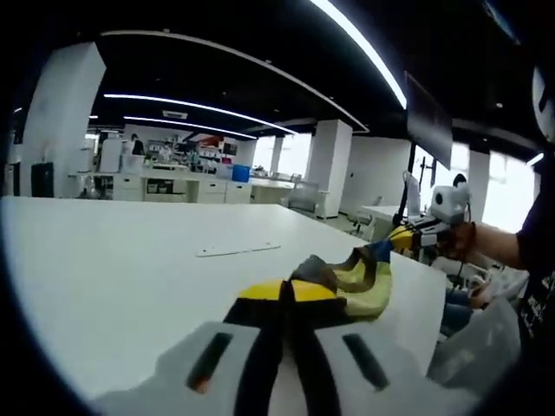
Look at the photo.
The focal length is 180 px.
Point [262, 279] vs point [328, 152], which is nearer the lens? Point [262, 279]
Point [303, 206] vs point [234, 190], which is nearer the lens? Point [234, 190]
Point [315, 328] vs point [166, 184], which is nearer the lens? Point [315, 328]
How far is point [315, 328] from point [262, 279]? A rough figure will do. Say it as you would aloud. Thirty-eight centimetres
